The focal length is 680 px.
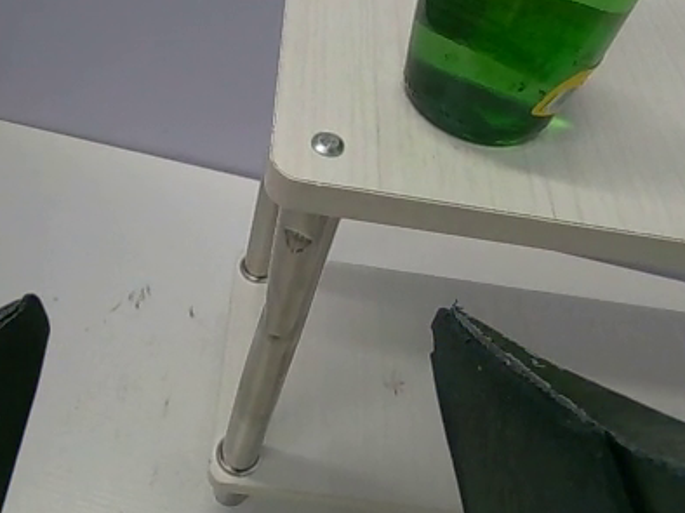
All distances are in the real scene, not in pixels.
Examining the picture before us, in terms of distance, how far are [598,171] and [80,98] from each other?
0.534m

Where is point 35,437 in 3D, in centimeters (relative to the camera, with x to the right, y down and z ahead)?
(-22.9, 13.6, 48.8)

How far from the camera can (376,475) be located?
46.9 cm

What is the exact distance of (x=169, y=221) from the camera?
2.103 ft

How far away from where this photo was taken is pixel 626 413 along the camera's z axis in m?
0.094

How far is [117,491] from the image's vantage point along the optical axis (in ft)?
1.577

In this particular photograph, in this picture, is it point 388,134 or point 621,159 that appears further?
point 621,159

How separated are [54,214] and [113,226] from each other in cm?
5.7

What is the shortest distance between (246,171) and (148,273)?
0.532 ft

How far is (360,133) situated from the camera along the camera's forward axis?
0.249m

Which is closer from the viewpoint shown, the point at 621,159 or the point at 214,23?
the point at 621,159

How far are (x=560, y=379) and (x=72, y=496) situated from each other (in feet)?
1.493

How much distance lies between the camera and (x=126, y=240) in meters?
0.616

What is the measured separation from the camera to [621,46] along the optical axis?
0.328 meters

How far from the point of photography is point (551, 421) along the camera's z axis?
0.305ft

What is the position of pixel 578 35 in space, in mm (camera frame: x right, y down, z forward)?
(74, -70, 222)

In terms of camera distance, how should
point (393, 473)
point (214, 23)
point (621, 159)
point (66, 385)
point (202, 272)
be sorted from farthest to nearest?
1. point (202, 272)
2. point (214, 23)
3. point (66, 385)
4. point (393, 473)
5. point (621, 159)

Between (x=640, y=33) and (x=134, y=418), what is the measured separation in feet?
1.383

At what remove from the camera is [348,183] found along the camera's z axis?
0.232 metres

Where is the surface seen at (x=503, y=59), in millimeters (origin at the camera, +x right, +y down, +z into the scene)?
(52, -65, 229)

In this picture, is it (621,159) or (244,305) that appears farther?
(244,305)

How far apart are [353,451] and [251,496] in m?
0.076

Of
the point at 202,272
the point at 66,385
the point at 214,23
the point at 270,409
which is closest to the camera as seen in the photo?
the point at 270,409
